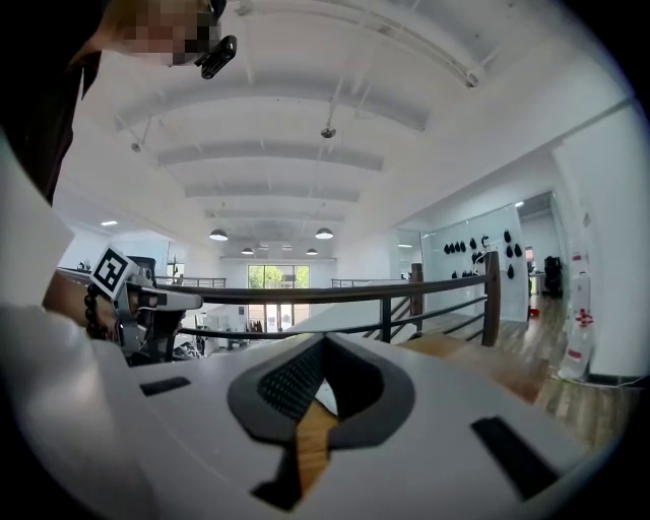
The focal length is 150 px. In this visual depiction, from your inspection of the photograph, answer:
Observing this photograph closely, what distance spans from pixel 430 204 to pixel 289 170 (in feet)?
10.243

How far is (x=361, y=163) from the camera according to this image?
3147 mm

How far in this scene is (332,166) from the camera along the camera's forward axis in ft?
10.917

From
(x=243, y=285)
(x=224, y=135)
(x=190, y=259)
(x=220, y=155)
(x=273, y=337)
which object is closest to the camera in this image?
(x=273, y=337)

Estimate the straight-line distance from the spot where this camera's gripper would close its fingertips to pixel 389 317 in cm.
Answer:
86.9

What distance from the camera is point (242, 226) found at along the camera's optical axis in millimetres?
5620

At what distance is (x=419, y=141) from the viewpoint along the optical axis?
208.5cm

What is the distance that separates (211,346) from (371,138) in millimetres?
9105

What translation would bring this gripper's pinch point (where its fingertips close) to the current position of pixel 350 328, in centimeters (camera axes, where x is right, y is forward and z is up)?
(14.7, 68.2, -35.4)

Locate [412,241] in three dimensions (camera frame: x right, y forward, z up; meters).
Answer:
(2.519, 4.039, 0.396)

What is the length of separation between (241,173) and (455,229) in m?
5.670

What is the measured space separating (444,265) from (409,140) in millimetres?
3200

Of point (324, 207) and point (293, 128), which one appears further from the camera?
point (324, 207)

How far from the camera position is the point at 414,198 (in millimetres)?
2389

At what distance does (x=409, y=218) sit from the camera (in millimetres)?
2682

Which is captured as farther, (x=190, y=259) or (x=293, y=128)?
(x=190, y=259)

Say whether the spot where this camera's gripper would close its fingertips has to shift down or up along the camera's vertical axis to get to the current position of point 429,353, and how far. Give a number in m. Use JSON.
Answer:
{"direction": "down", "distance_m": 0.365}

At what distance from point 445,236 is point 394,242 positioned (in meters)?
1.532

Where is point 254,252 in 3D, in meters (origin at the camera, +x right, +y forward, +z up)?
(-3.045, 6.191, 0.110)

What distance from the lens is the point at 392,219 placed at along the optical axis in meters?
3.076

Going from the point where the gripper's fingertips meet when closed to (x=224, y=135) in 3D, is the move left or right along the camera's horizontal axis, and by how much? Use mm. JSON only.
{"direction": "left", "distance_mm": 1951}

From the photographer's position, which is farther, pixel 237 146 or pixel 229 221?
pixel 229 221

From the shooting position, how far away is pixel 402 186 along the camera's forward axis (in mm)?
2676

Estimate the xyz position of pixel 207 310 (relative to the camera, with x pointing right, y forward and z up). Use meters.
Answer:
(-5.150, 5.486, -2.425)

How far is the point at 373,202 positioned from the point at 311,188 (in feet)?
5.663

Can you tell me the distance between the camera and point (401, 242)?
4.010m

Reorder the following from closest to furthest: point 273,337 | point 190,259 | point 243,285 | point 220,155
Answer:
point 273,337 < point 220,155 < point 190,259 < point 243,285
